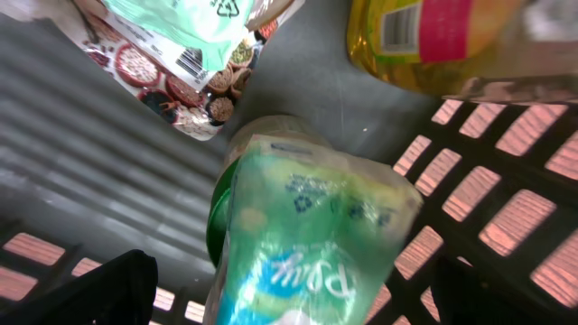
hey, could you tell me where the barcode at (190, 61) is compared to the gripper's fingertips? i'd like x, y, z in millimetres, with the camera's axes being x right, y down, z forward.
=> (-46, -82, 44)
